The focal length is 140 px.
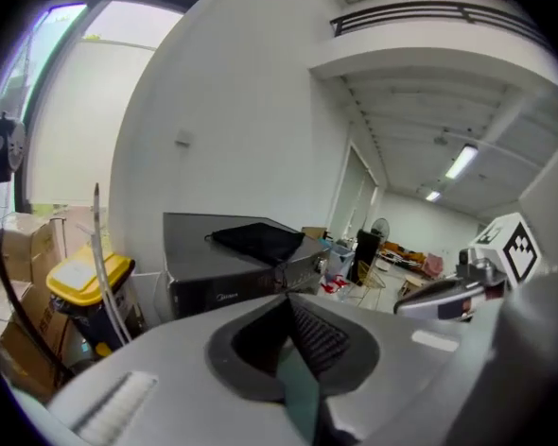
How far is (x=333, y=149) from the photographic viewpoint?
5.458ft

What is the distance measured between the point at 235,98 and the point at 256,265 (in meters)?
1.03

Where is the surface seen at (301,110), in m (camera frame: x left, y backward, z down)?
(-0.202, -1.119, -1.050)

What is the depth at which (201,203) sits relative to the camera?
2.737ft

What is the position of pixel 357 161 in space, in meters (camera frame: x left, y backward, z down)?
(-1.602, -2.600, -1.290)

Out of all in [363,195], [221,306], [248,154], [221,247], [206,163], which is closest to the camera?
[221,306]

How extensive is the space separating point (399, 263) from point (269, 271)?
17.527 ft

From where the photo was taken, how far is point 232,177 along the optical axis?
0.92 m

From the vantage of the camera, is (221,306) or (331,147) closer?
(221,306)

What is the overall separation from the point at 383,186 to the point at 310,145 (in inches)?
186.52

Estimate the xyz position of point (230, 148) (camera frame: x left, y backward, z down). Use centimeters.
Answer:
(31.8, -85.1, -48.7)

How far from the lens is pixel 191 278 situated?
21.1cm

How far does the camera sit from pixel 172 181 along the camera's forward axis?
68.2cm

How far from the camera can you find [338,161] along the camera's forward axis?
183.3 cm

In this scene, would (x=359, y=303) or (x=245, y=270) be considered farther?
(x=359, y=303)

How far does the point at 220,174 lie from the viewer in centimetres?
86.5

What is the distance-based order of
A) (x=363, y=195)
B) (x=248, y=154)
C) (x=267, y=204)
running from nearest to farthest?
(x=248, y=154)
(x=267, y=204)
(x=363, y=195)

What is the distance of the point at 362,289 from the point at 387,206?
3923mm

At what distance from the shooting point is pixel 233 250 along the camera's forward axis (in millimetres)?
353

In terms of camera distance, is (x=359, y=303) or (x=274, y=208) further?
(x=359, y=303)

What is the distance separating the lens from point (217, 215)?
0.66 metres

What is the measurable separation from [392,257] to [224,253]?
16.496 feet

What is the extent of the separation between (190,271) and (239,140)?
920mm
